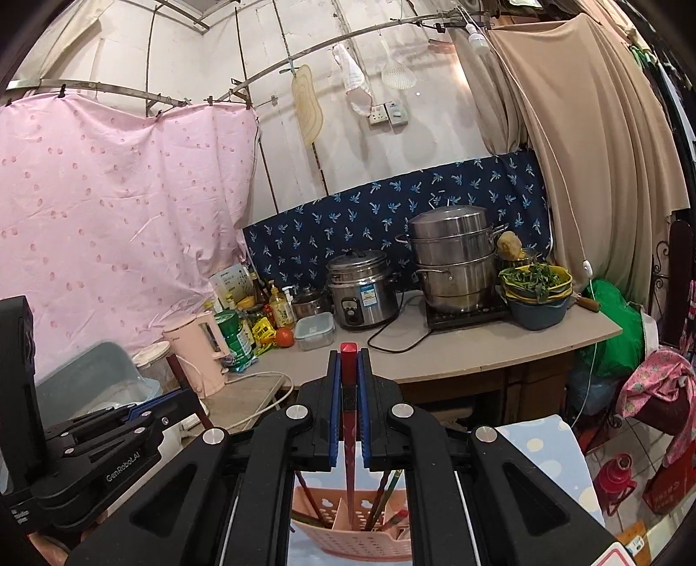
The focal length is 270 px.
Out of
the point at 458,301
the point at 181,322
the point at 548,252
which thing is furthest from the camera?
the point at 548,252

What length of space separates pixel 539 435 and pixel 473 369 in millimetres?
265

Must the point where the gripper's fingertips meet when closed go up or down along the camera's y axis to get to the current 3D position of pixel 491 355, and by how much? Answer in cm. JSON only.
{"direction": "down", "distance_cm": 13.3}

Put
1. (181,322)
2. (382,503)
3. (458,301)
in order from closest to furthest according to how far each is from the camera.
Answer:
(382,503), (181,322), (458,301)

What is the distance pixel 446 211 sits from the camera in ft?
2.498

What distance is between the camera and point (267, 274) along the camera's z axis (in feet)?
4.483

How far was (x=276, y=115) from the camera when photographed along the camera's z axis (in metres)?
1.155

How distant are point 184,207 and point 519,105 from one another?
57.50 inches

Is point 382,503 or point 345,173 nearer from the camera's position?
point 382,503

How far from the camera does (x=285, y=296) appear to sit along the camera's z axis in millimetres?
1205

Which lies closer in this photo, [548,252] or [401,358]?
[401,358]

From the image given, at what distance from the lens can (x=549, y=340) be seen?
597 mm

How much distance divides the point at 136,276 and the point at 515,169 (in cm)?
147.9

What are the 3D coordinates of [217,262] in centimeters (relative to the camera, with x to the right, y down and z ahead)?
(-61.9, -14.0, 115.0)

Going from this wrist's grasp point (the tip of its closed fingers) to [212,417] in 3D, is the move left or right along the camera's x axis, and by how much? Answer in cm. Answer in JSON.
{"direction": "left", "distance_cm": 37.9}

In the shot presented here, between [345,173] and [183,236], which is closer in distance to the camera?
[183,236]

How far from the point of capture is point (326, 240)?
1225 mm

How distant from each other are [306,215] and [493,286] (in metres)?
0.848

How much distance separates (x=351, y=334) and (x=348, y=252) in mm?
337

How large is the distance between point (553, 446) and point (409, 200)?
39.74 inches

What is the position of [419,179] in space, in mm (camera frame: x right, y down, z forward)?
(292, -472, 1033)

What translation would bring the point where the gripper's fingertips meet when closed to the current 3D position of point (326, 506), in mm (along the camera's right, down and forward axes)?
(-34, 274, 173)

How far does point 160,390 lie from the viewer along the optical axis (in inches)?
18.17

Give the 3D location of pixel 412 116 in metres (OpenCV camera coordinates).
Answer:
(0.295, -0.828, 1.045)

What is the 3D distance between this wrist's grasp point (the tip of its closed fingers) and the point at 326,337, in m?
0.831

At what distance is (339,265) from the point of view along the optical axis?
0.963 meters

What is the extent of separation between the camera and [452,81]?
0.937m
